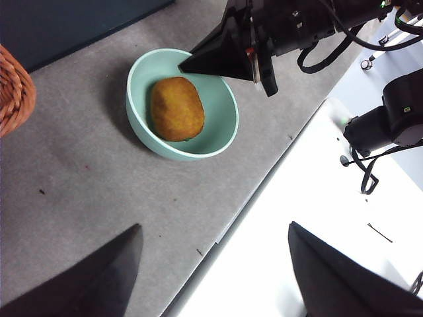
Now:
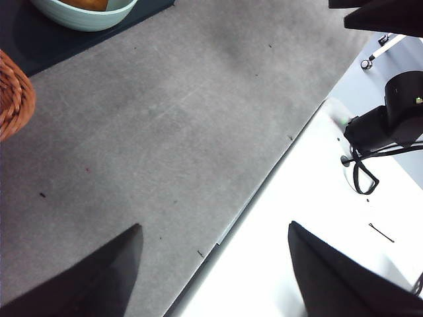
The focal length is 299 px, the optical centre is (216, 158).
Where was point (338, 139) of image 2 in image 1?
[338, 139]
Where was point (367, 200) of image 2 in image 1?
[366, 200]
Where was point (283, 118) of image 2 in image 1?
[284, 117]
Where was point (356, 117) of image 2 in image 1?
[356, 117]
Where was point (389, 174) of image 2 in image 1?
[388, 174]
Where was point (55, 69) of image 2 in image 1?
[55, 65]
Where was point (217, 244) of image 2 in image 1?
[215, 243]
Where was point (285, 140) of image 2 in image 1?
[285, 140]
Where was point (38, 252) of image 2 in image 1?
[37, 249]
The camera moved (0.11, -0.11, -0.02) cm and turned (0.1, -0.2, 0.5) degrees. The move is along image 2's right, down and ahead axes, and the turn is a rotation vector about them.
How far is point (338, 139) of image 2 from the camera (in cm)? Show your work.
Match in image 1: (338, 139)
Lens distortion: small
With the camera's turn undone = (338, 139) rotated by (-0.1, 0.2, -0.5) degrees = (339, 138)
Parallax in x = 339 − 338 = 1 px, too small to triangulate
Estimated depth ≈ 48.8 cm
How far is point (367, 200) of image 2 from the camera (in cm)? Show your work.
Match in image 1: (366, 200)
Lens distortion: small
With the camera's turn undone = (366, 200) rotated by (-0.1, 0.2, -0.5) degrees = (368, 199)
Parallax in x = 368 − 367 = 1 px, too small to triangulate
Estimated depth ≈ 47.5 cm
